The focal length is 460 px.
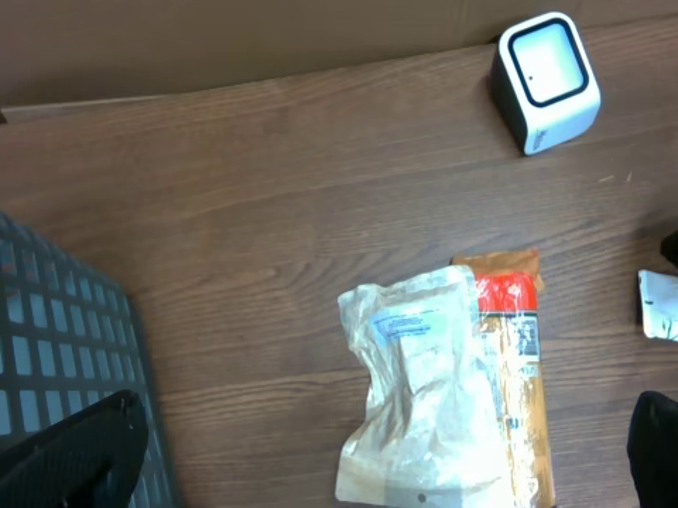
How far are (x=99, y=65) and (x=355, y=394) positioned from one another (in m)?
0.521

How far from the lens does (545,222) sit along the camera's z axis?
1.647 feet

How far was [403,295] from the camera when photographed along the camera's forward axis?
0.494 metres

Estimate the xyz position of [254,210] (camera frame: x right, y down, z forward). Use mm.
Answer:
(-99, -51, 560)

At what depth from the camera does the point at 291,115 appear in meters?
0.590

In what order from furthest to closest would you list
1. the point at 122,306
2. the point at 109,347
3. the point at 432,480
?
1. the point at 122,306
2. the point at 109,347
3. the point at 432,480

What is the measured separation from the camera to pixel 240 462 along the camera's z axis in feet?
1.587

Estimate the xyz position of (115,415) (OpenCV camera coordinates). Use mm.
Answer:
(-41, 30, 87)

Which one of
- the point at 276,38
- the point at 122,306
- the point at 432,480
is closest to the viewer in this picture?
the point at 432,480

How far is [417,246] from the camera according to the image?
51.7 cm

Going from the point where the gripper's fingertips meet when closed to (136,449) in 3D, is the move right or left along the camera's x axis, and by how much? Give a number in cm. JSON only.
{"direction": "left", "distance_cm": 4.8}

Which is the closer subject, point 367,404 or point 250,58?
point 367,404

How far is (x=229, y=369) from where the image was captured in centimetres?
51.1

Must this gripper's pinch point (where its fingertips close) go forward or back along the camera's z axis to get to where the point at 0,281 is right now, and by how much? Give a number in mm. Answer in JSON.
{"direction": "forward", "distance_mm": 230}

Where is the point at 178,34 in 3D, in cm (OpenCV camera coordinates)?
(-18.9, -26.1, 56.3)

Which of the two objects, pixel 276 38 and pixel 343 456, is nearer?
pixel 343 456

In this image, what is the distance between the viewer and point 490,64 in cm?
56.8

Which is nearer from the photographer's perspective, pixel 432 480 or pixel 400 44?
pixel 432 480

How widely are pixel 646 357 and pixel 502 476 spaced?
200mm

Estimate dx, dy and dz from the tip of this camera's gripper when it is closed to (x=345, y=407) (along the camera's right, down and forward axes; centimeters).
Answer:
(-0.1, 12.7, 38.7)

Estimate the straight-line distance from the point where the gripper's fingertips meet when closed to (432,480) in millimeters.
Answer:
373

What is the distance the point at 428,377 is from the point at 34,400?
1.016ft

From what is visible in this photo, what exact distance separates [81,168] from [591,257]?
62.8cm

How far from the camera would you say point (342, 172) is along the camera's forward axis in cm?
55.6

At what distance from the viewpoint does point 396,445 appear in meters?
0.431

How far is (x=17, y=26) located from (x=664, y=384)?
80.5 centimetres

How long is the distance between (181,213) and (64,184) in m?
0.165
